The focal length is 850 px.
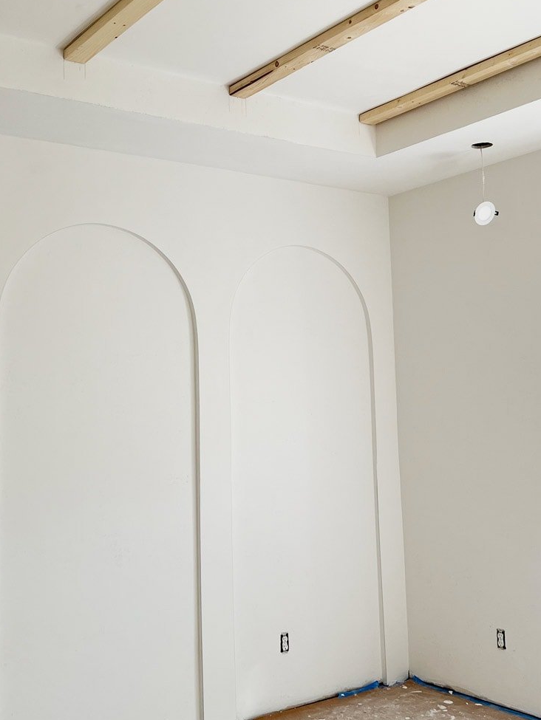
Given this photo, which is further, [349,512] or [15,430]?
[349,512]

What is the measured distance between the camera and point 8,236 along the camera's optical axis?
3.96 metres

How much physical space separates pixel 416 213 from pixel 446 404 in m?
1.18

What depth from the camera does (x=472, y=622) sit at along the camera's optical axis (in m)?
4.80

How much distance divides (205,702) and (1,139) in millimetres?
2932

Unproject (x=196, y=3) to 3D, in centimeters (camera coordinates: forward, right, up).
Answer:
(320, -28, 137)

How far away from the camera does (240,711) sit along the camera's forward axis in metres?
4.52

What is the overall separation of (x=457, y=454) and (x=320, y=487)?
2.69ft

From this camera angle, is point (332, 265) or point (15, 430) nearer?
point (15, 430)

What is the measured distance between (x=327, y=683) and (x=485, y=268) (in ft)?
8.23

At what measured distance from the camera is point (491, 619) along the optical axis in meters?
4.68

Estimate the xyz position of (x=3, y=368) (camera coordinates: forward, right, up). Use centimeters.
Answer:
(396, -122, -4)

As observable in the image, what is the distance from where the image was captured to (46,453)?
406 centimetres

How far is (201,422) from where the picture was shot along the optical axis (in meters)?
4.49

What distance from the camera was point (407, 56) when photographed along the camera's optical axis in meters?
3.74

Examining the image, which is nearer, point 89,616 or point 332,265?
point 89,616

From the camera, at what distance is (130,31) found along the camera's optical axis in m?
3.44

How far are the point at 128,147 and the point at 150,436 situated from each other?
4.79ft

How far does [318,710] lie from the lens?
4677 millimetres

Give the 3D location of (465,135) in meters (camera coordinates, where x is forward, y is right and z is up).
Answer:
(4.20, 0.99, 1.13)

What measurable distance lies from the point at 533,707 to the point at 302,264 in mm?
2705
